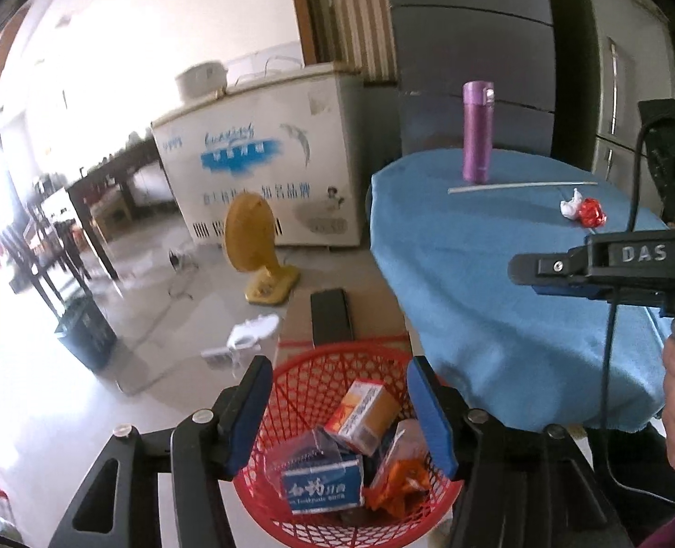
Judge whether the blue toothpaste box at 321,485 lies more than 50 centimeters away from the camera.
No
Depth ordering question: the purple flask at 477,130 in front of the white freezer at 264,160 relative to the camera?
Yes
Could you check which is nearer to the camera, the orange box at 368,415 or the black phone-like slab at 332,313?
orange box
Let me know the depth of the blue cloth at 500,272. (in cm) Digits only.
32.0
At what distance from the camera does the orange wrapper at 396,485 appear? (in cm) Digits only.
23.1
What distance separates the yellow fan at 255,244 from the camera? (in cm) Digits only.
114.0
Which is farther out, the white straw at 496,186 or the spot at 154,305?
spot at 154,305
